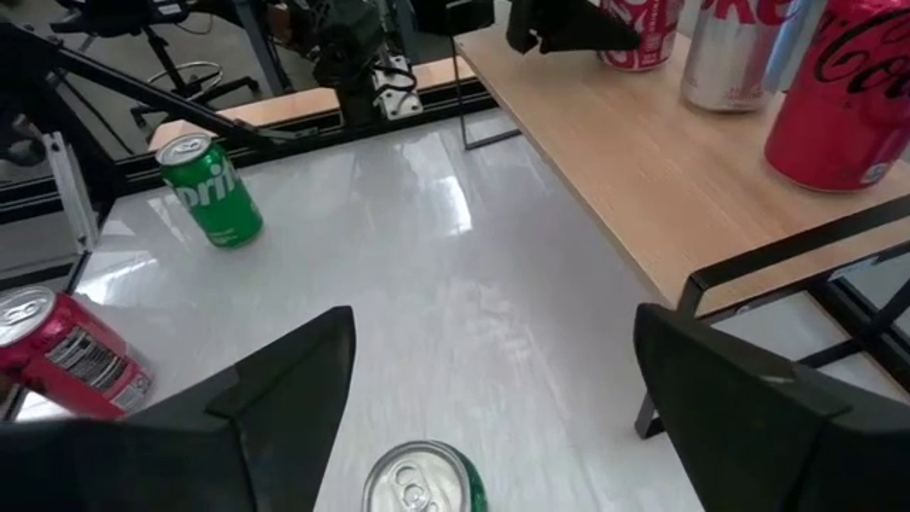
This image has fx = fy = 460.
- hand lateral shift for the red can seen at (x=67, y=357): Left: 30 cm
- the silver can seen at (x=424, y=478) left-right relation to gripper: Left
- the red can seen at (x=67, y=357) along-axis offset from the gripper tips: 20 cm
